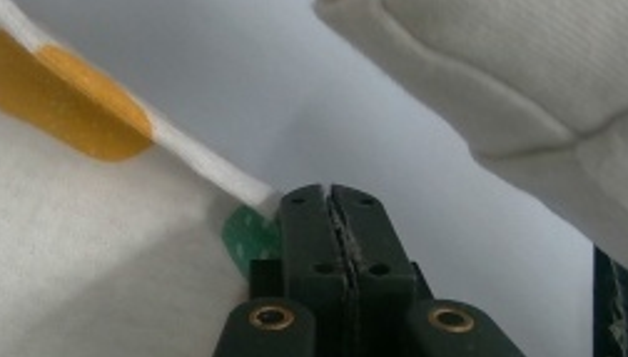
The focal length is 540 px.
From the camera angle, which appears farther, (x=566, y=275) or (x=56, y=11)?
(x=566, y=275)

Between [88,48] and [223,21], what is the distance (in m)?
0.053

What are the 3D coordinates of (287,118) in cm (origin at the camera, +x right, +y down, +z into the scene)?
(-0.9, -1.9, 17.3)

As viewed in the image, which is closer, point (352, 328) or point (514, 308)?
point (352, 328)

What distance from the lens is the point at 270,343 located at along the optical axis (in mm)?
67

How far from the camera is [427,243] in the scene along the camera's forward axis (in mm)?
196

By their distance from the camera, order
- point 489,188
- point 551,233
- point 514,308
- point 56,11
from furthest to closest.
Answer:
point 551,233
point 489,188
point 514,308
point 56,11

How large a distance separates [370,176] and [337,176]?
0.056ft

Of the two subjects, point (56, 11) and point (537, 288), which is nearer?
point (56, 11)

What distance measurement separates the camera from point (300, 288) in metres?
0.081

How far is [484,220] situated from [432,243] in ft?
0.156

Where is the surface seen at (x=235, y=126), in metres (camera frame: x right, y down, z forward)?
(-0.023, -0.015, 0.155)

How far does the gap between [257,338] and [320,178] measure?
4.15 inches

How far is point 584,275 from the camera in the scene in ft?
0.930

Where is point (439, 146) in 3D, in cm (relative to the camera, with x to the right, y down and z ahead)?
(5.3, -1.4, 23.7)

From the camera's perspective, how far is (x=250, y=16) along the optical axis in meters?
0.184

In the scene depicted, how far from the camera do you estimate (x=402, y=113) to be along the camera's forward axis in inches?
8.91

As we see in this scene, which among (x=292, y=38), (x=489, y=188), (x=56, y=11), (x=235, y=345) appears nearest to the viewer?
(x=235, y=345)

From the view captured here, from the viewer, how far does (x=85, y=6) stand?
13.7 cm

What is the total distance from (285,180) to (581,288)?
190 mm

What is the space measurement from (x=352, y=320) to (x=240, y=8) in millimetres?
132

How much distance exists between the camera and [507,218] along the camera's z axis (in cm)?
25.1

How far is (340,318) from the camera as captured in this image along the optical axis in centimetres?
8.1
